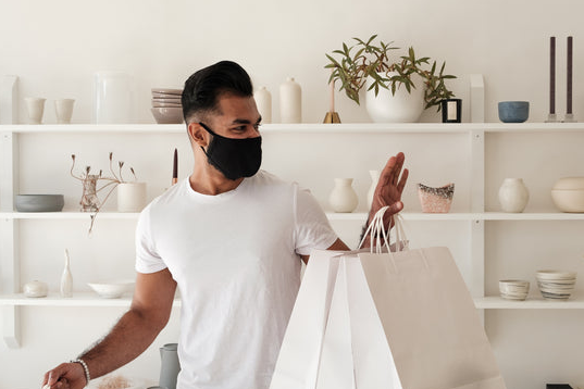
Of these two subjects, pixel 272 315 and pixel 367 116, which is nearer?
pixel 272 315

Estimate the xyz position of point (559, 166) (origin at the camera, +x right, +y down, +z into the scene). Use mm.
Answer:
(1027, -107, 2840)

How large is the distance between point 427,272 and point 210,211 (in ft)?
1.98

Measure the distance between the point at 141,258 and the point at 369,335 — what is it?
0.77 m

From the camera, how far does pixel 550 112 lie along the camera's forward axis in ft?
8.84

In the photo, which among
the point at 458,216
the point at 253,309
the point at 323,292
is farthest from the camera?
the point at 458,216

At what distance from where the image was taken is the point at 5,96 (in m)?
3.03

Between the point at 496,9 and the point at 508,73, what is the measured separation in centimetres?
25

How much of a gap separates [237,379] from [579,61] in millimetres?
1916

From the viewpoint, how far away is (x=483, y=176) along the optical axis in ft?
9.08

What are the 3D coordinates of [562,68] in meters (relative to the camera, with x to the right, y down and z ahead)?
(1.03, -0.48, 2.80)

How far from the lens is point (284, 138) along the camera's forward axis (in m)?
2.95

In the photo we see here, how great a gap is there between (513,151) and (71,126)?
5.50 feet

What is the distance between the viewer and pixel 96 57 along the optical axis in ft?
9.98

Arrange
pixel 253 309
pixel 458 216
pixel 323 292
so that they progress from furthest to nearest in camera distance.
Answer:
pixel 458 216 → pixel 253 309 → pixel 323 292

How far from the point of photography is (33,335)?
3.09m

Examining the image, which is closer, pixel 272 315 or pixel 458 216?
pixel 272 315

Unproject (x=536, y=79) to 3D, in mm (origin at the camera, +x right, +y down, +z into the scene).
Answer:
(938, -440, 2841)

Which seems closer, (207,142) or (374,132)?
(207,142)

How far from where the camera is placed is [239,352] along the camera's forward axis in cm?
167

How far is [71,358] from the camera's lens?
3064 mm

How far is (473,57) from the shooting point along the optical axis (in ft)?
9.41

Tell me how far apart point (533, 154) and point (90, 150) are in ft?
5.73
